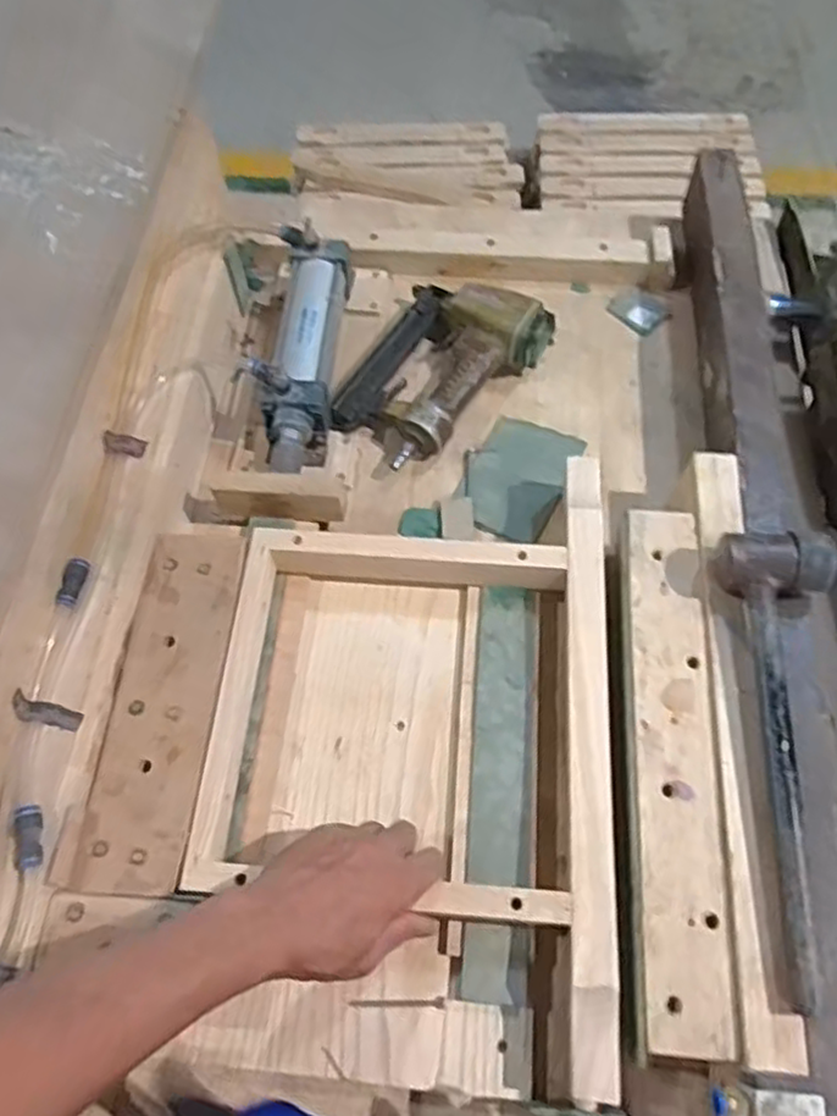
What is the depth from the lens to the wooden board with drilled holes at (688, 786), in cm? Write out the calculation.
Edge pixels: (667, 513), (688, 1059)
True span across the line of sight ≈ 40.2 cm
Span in pixels = √((688 - 667)² + (1059 - 513)²) = 546 px
Focal length ≈ 780 px
Distance = focal length · true span / span in pixels = 780 · 40.2 / 546 = 57.4 cm
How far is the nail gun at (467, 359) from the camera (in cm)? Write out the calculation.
Edge pixels: (522, 294), (391, 468)
True span across the line of sight ≈ 22.2 cm
Span in pixels = √((522 - 391)² + (468 - 294)²) = 218 px
Distance = focal length · true span / span in pixels = 780 · 22.2 / 218 = 79.4 cm
